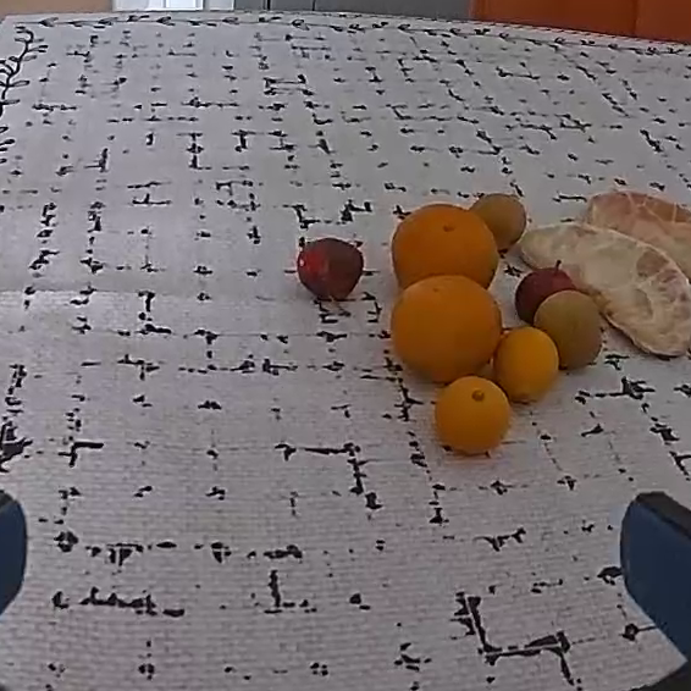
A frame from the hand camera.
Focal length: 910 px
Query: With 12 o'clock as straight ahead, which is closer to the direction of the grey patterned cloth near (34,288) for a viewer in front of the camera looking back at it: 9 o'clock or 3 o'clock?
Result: 3 o'clock
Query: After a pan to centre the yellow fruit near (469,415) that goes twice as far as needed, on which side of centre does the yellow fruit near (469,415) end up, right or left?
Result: left
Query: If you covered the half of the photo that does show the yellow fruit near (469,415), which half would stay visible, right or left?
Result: left
